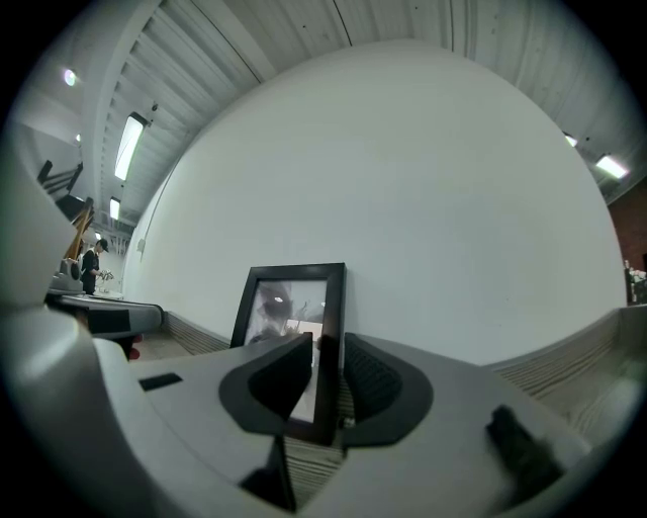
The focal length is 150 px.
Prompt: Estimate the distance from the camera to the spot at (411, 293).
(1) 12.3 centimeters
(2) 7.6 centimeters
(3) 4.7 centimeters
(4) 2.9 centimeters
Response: 1

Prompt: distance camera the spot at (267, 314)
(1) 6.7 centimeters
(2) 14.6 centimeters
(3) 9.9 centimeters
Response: 2

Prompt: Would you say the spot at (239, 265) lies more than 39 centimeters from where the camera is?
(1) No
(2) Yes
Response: 1

